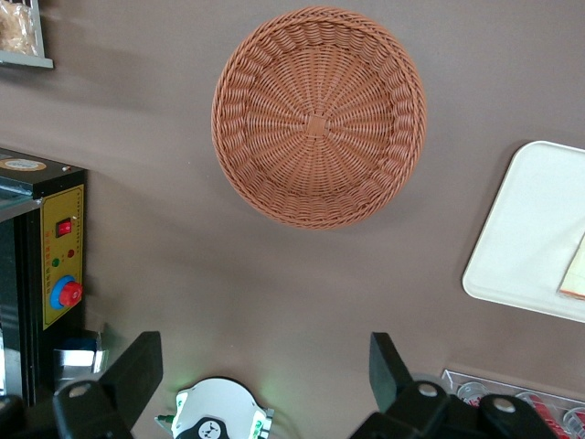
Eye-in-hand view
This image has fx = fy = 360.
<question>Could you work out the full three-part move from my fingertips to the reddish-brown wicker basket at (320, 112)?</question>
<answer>right by 5.2 cm, up by 15.5 cm, forward by 38.6 cm</answer>
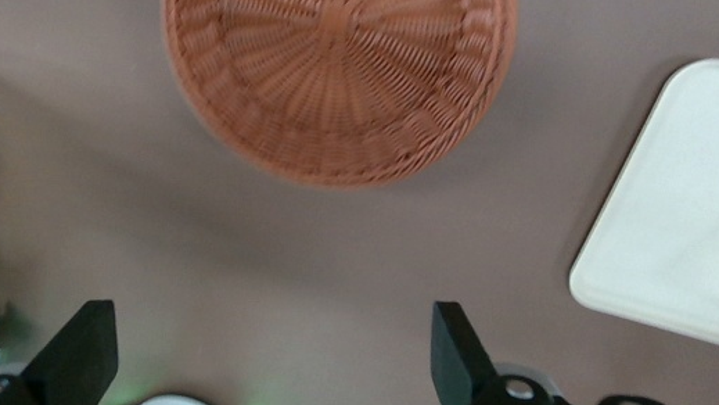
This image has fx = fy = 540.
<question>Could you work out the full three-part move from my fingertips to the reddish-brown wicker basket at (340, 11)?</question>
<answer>right by 3.4 cm, up by 11.0 cm, forward by 34.0 cm</answer>
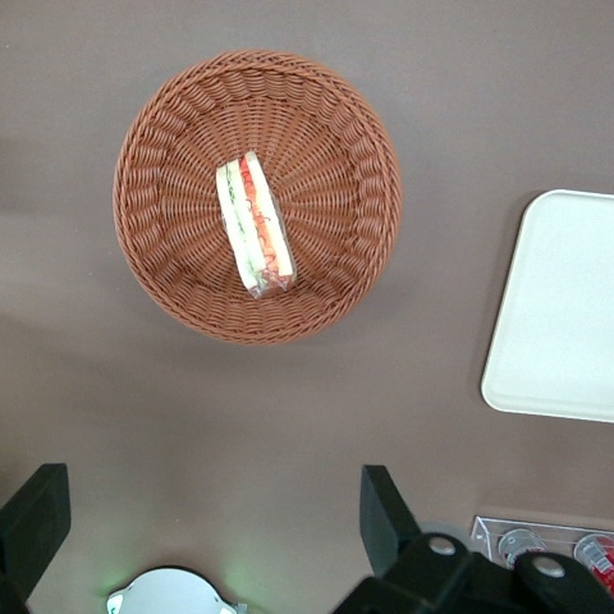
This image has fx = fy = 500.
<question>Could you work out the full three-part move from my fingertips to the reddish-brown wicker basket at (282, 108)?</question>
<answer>right by 4.2 cm, up by 20.5 cm, forward by 39.3 cm</answer>
